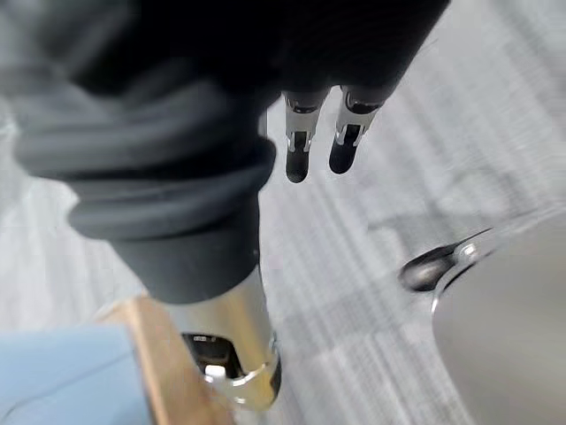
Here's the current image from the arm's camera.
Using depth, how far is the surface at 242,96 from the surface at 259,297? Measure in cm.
7.7 centimeters
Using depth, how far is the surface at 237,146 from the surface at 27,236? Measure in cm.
135.3 centimeters
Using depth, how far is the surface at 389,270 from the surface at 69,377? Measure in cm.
57.5 centimeters
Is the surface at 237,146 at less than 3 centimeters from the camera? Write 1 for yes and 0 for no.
0
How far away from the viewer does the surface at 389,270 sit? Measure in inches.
20.6 inches
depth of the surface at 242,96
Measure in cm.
5.5 centimeters
